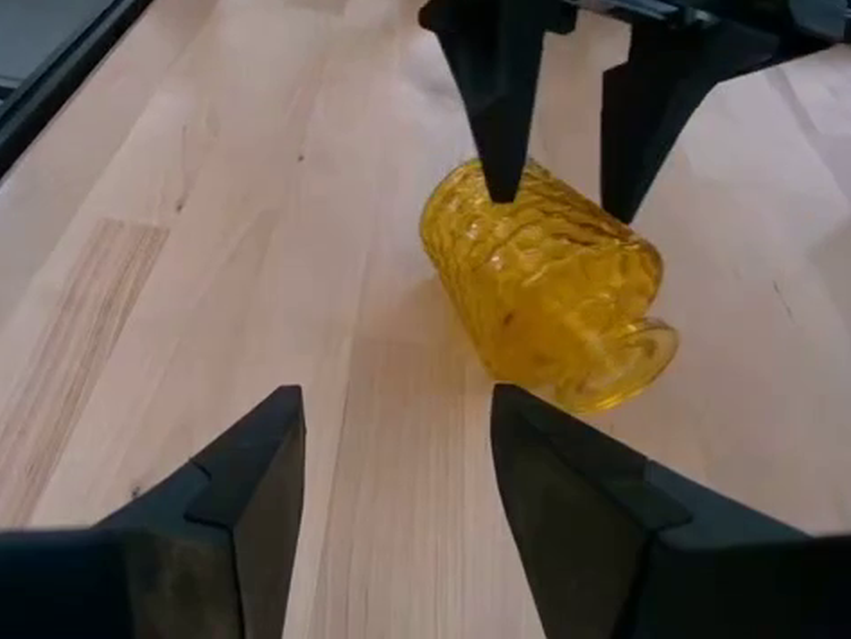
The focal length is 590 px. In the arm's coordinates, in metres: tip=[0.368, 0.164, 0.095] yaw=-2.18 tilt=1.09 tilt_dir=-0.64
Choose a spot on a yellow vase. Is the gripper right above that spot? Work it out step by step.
Yellow vase: at (550, 271)
Going straight down, the gripper lands at: (352, 588)
Error right in the picture ≈ 0.061 m
Error up in the picture ≈ 0.083 m
Picture right, in the arm's axes = (cos(yaw), sin(yaw)) = (cos(-2.18), sin(-2.18)) = (-0.572, -0.820)
Picture up, in the arm's axes = (-sin(yaw), cos(yaw)) = (0.820, -0.572)
Move = error right × picture right + error up × picture up = 0.061 × (-0.572, -0.820) + 0.083 × (0.820, -0.572) = (0.033, -0.097) m
Goal = tip + move = (0.368, 0.164) + (0.033, -0.097) = (0.401, 0.067) m
Length of the move = √(0.033² + (-0.097)²) = 0.102 m
Lined up (within 0.02 m)? 0.102 ≥ 0.02, so no
